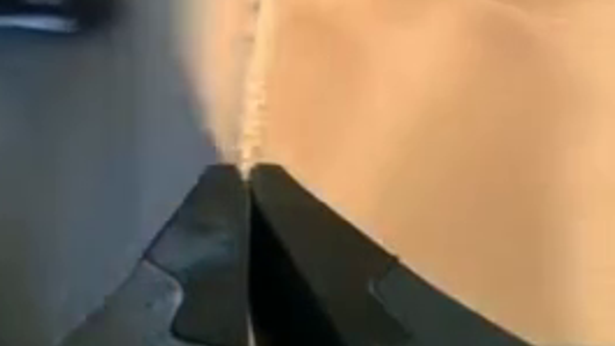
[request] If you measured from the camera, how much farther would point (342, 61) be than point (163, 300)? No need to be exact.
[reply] 26 cm.
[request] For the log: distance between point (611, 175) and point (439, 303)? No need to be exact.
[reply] 28 cm.
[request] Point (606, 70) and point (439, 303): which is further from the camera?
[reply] Point (606, 70).
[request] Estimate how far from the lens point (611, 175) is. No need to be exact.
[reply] 33 cm.
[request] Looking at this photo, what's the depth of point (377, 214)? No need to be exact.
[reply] 31 cm.
